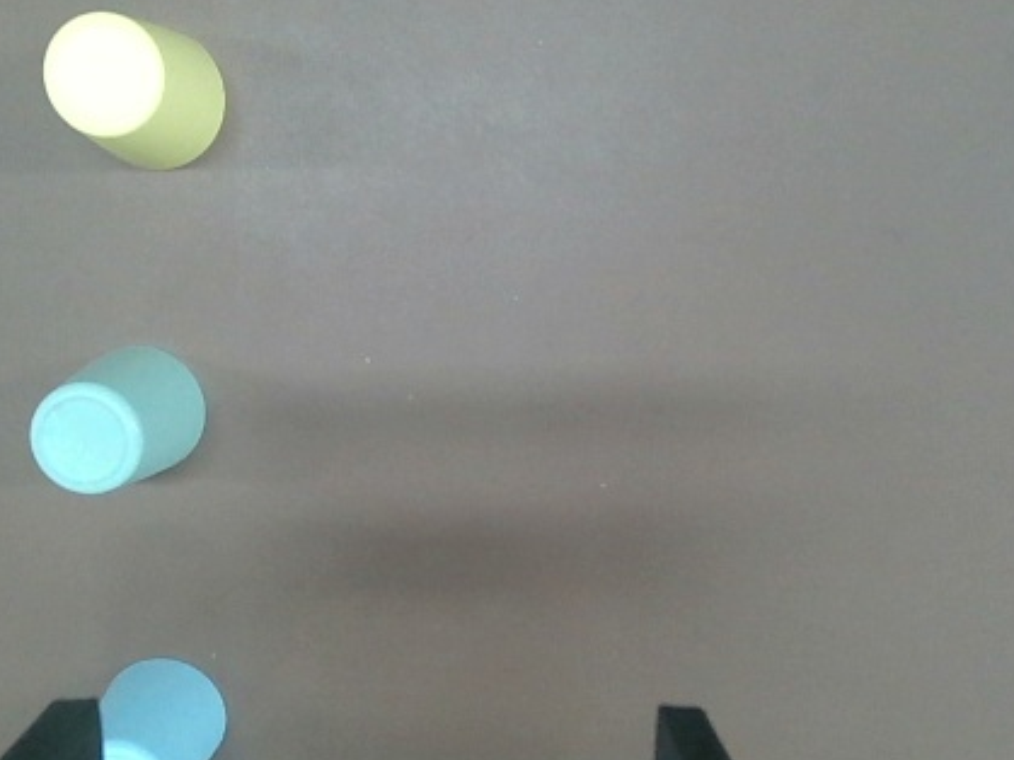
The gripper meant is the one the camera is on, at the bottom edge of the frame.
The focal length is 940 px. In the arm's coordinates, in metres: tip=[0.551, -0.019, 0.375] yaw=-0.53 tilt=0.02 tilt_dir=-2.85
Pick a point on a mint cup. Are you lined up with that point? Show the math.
Mint cup: at (124, 419)
Where the gripper would land: (433, 405)
Offset right in the picture ~ -0.148 m
Offset up in the picture ~ 0.008 m
Picture right, in the arm's axes = (cos(yaw), sin(yaw)) = (cos(-0.53), sin(-0.53)) = (0.863, -0.506)
Picture up, in the arm's axes = (-sin(yaw), cos(yaw)) = (0.506, 0.863)
Move = offset right * picture right + offset up * picture up = -0.148 * (0.863, -0.506) + 0.008 * (0.506, 0.863) = (-0.124, 0.082) m
Target = tip + move = (0.551, -0.019) + (-0.124, 0.082) = (0.427, 0.063) m
Length of the move = sqrt((-0.124)**2 + 0.082**2) = 0.149 m
Lined up (within 0.02 m)? 0.149 >= 0.02, so no
